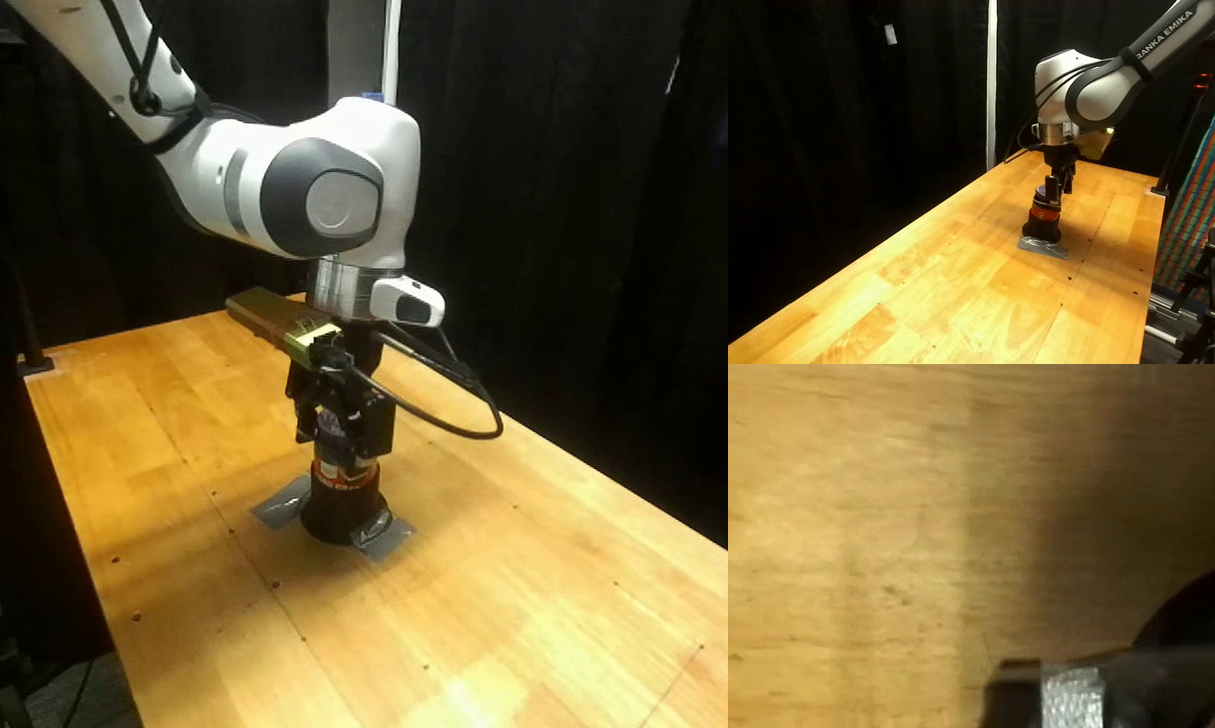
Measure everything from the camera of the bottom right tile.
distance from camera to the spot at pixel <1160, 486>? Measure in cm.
25.3 centimetres.
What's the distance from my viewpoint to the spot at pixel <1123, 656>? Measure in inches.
10.1 inches.
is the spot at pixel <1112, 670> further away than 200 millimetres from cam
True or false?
True.
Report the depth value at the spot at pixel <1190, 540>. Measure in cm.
25.4 centimetres.
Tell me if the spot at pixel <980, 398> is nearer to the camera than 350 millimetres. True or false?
True.
